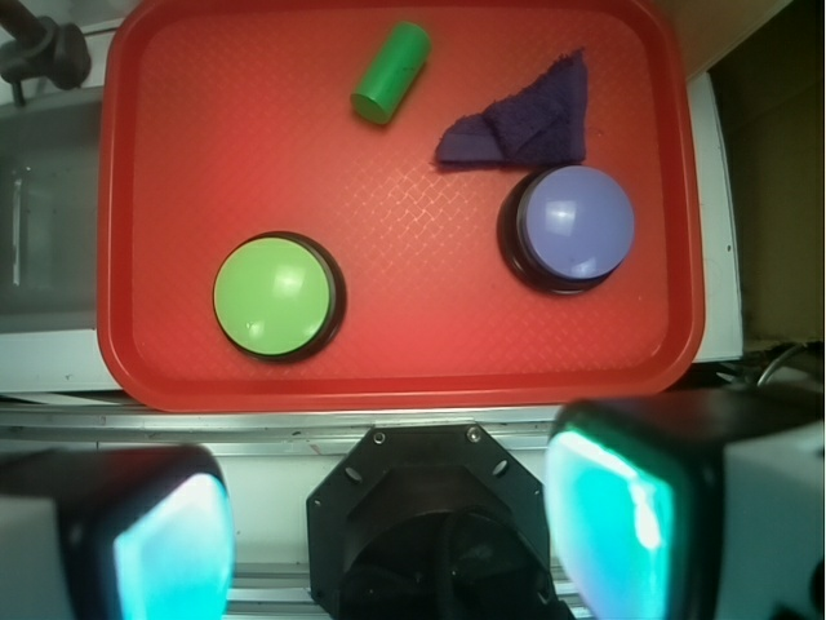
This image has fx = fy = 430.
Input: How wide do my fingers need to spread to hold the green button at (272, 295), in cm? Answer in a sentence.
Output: The true width of the green button at (272, 295) is 7.1 cm.
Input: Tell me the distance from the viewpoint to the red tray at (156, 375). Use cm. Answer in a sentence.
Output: The red tray at (156, 375) sits 27.6 cm from the camera.
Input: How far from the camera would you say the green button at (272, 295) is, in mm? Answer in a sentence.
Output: The estimated depth of the green button at (272, 295) from the camera is 249 mm.
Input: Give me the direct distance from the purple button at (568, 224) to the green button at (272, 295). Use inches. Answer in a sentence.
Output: Measured in 3D, the distance from the purple button at (568, 224) to the green button at (272, 295) is 7.2 in.
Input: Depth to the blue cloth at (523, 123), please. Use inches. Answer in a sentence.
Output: Relative to the camera, the blue cloth at (523, 123) sits at a depth of 10.5 in.
